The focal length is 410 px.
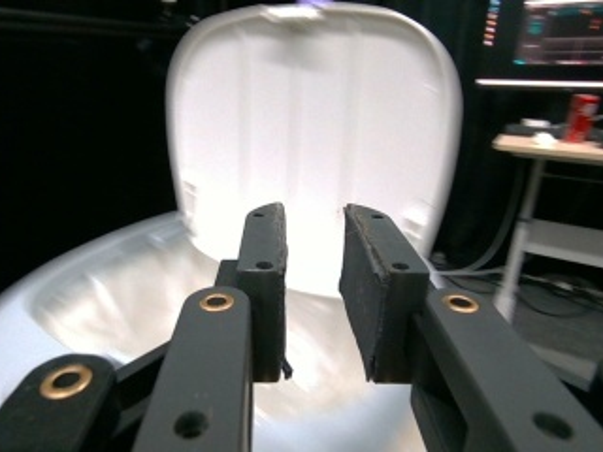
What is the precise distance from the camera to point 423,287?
0.254ft

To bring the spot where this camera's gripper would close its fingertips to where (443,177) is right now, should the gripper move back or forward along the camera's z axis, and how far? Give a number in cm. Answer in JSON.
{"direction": "forward", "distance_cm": 8.4}

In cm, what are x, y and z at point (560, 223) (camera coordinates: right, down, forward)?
(102.2, -1.1, 166.7)

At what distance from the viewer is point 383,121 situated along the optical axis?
0.664 ft

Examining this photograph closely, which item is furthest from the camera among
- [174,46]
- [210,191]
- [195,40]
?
[174,46]

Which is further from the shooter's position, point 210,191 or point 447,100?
point 210,191

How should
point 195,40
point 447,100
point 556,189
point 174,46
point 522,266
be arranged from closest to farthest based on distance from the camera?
point 447,100 < point 195,40 < point 174,46 < point 556,189 < point 522,266

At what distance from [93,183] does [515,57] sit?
1.535 metres

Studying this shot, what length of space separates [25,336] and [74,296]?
52mm

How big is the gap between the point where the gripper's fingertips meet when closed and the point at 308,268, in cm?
13.6

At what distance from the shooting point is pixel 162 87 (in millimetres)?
1315

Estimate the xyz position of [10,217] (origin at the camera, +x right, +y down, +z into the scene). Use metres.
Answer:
(-0.732, -0.021, 0.985)

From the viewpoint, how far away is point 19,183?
0.988 metres

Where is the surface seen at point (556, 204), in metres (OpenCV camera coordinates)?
(1.028, -0.088, 1.699)

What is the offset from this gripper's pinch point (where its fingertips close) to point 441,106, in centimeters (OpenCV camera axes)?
(6.0, -6.0, 7.5)

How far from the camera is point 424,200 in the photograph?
0.203 m

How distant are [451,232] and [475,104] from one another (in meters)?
0.618

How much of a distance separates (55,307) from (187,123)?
0.132 m

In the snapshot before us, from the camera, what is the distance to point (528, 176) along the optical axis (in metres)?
1.757

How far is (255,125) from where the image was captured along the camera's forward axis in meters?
0.237

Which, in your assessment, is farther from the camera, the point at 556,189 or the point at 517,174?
the point at 517,174

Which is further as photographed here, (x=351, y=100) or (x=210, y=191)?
(x=210, y=191)

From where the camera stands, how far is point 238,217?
0.261m

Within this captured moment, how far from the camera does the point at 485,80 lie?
1.621 metres

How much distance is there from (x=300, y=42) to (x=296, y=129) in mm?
44

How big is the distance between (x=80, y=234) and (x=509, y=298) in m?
1.656

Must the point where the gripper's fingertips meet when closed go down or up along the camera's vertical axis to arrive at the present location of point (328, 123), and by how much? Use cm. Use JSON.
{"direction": "up", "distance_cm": 6.1}
